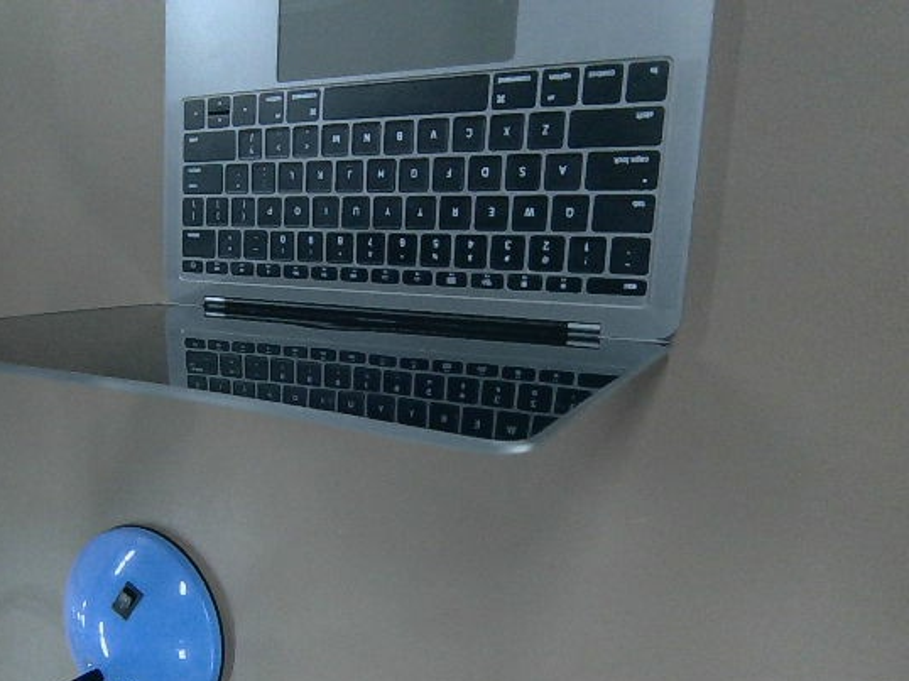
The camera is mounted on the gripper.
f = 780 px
1. Camera distance of the keyboard seen at <490, 185> in cm? Number only.
37.5
2. Check whether the keyboard seen at <490, 185> measures more than 6 cm from side to side.
Yes.
